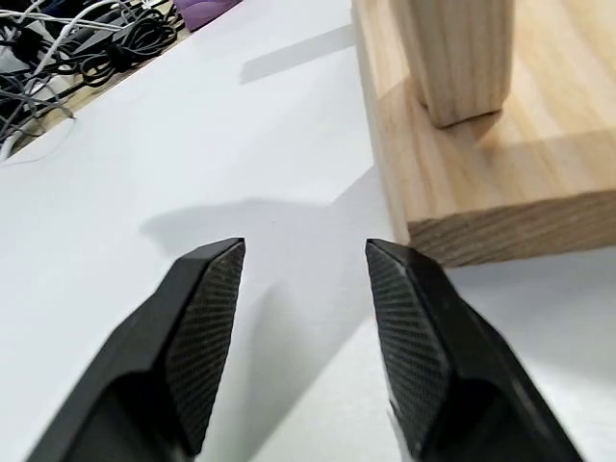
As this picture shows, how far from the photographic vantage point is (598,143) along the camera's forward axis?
0.078 metres

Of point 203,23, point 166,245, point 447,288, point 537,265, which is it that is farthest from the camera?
point 203,23

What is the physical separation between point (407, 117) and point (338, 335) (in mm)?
83

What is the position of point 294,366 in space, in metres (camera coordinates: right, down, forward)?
(-0.005, 0.042, 0.098)

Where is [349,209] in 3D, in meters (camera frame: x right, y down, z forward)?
(0.019, -0.014, 0.130)

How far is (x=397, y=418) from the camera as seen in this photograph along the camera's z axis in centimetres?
8.0

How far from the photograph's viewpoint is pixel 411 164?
0.313 feet

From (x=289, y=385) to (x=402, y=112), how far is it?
0.106 metres

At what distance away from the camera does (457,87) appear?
0.087m

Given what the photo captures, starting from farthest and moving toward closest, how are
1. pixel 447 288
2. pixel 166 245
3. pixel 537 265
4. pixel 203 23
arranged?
1. pixel 203 23
2. pixel 166 245
3. pixel 537 265
4. pixel 447 288

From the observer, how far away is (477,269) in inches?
3.63

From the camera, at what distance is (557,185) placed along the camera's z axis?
7.6 cm

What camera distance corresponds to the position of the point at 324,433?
0.276ft

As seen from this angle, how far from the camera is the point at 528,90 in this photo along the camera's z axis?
0.094 metres

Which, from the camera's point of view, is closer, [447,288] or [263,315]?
[447,288]

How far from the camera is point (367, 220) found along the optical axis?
123mm

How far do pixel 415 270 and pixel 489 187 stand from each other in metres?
0.037

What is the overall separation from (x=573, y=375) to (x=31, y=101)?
0.566 meters

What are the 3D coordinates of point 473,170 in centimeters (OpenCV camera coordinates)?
(4.9, -2.1, 8.6)

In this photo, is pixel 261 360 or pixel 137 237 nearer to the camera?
pixel 261 360

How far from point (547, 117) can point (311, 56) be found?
0.637ft

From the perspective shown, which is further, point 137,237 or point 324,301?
point 137,237

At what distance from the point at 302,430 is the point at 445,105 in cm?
10.8
